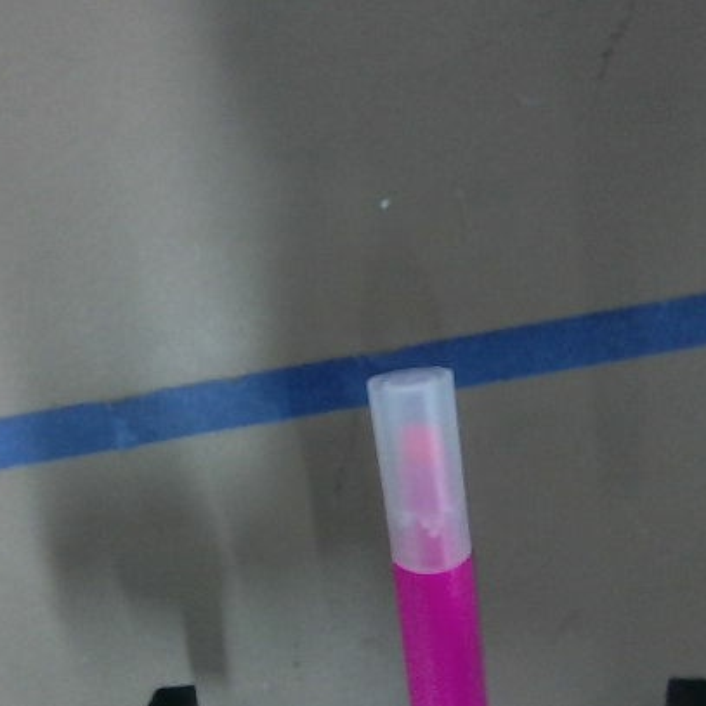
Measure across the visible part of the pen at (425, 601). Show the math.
True size ≈ 1.5 cm
Edge pixels: (398, 604), (474, 596)
Apparent size = √((474 - 398)² + (604 - 596)²) = 76 px
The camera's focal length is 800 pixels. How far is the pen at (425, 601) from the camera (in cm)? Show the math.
Distance = focal length × true size / apparent size = 800 × 1.5 / 76 = 15.8 cm
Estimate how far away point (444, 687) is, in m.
0.164
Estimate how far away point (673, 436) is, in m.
0.158
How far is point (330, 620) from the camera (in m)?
0.165
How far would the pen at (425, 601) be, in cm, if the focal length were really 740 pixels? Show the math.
Distance = focal length × true size / apparent size = 740 × 1.5 / 76 = 14.6 cm
